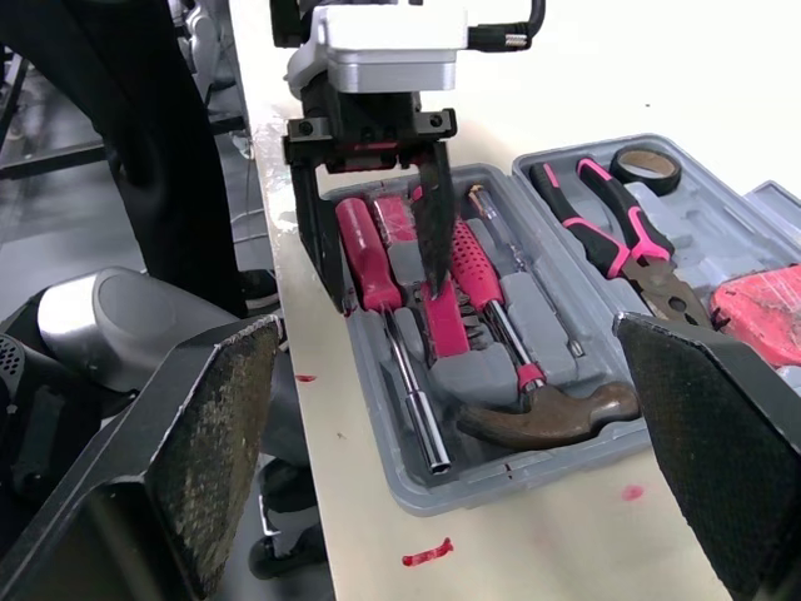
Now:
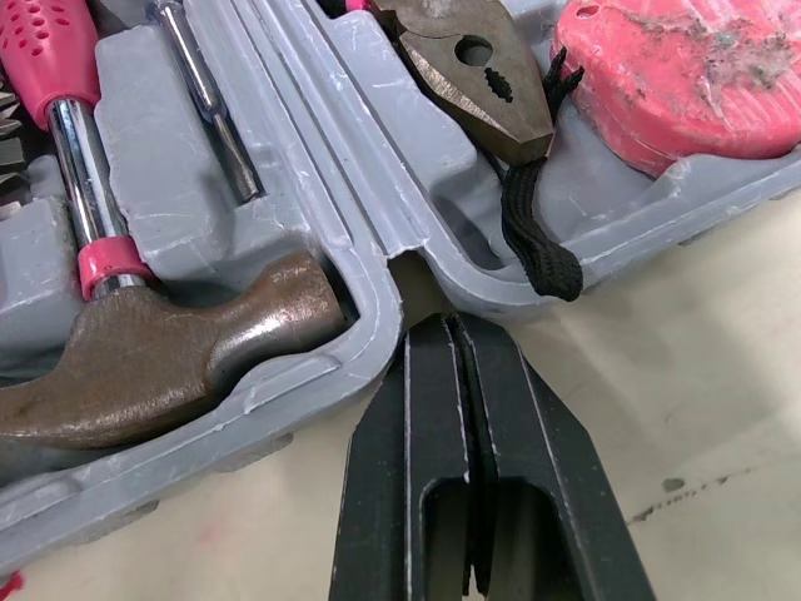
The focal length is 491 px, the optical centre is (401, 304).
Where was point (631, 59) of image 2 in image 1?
[755, 319]
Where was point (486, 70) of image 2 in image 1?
[684, 314]
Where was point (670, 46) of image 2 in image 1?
[773, 315]
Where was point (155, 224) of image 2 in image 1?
[551, 361]
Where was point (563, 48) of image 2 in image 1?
[718, 307]
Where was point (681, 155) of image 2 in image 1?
[783, 364]
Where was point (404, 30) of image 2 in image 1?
[642, 290]
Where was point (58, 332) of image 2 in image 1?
[505, 400]
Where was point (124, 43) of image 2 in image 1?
[519, 280]
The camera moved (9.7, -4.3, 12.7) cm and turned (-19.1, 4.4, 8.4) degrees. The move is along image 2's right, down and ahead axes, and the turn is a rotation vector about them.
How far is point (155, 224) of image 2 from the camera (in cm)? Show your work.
Same point in image 1: (551, 361)
Lens distortion: small
Corrected for the turn = (551, 361) rotated by (19.1, -4.4, -8.4) degrees = (508, 176)
Disparity in x = 508 − 155 = 353 px
Pixels from centre = 508 − 401 = 107 px
Depth = (focal length × move right − pixels from centre × move ahead) ÷ disparity = (491 × 9.7 − 107 × 12.7) ÷ 353 = (4762.7 − 1358.9) ÷ 353 = 3403.8 ÷ 353 = 9.6 cm
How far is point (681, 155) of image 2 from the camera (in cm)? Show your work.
Same point in image 1: (783, 364)
Lens distortion: too large to triangulate
Depth ≈ 9.7 cm
